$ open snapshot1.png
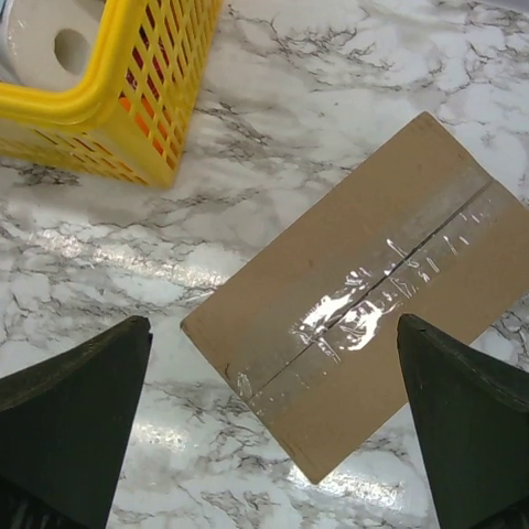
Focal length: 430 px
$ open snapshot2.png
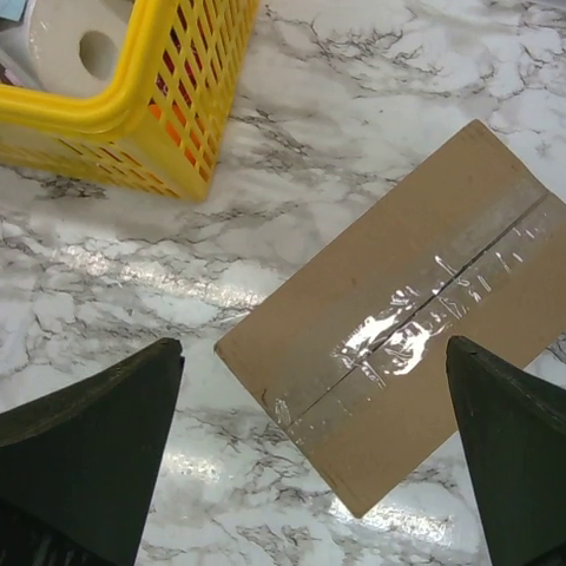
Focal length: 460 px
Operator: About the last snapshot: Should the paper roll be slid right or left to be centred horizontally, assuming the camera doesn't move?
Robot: Right.
